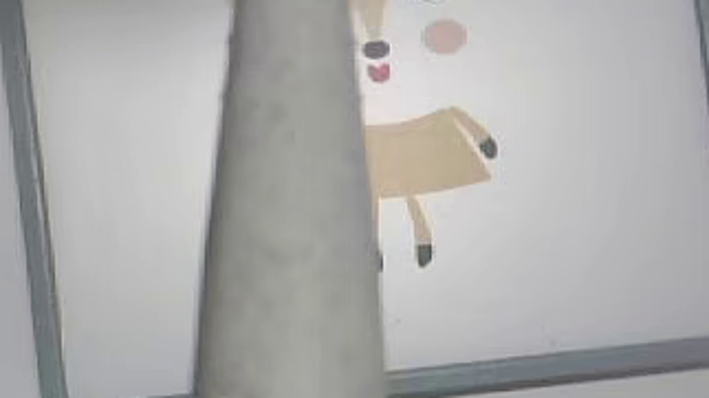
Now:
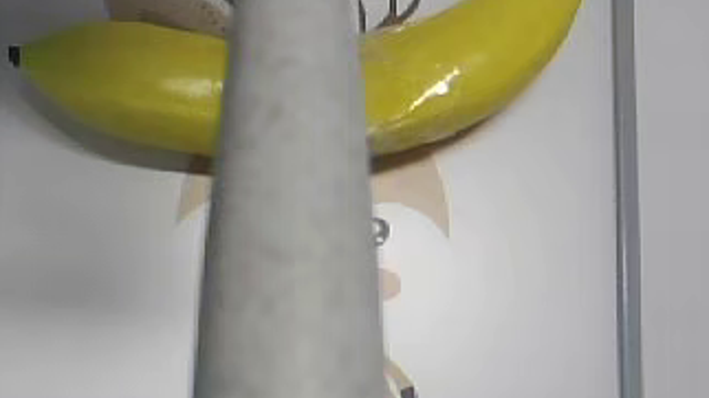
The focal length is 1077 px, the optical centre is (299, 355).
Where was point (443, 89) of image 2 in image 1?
out of view
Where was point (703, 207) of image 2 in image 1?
out of view
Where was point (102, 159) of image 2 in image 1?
out of view
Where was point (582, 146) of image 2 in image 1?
out of view
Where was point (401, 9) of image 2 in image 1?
out of view
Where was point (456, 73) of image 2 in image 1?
out of view
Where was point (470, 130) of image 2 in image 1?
out of view
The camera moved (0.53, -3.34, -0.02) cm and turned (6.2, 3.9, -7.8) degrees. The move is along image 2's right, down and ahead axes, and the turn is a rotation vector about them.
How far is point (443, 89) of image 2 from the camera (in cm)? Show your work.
Same point in image 1: out of view, so can't triangulate
Depth ~ 31.9 cm
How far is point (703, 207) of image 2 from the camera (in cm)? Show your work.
Same point in image 1: out of view, so can't triangulate
Depth ~ 35.8 cm
